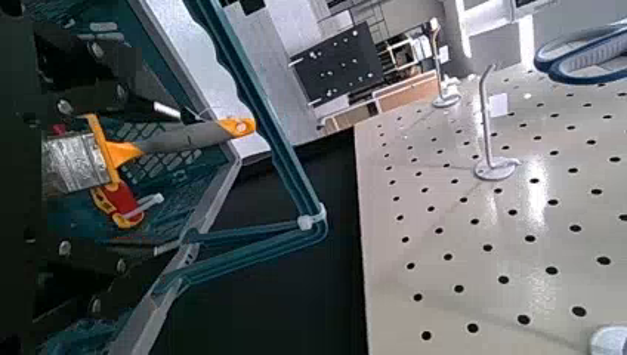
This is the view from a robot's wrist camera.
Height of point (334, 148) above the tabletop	0.0 centimeters
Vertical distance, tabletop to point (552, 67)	11.3 centimeters
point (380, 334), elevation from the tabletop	1.9 centimeters
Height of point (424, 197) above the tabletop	2.2 centimeters
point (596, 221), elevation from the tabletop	2.3 centimeters
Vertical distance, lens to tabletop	22.8 centimeters
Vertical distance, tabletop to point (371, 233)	2.1 centimeters
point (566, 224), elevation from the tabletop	2.3 centimeters
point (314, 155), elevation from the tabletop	0.0 centimeters
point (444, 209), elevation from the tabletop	2.2 centimeters
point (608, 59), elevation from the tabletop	10.5 centimeters
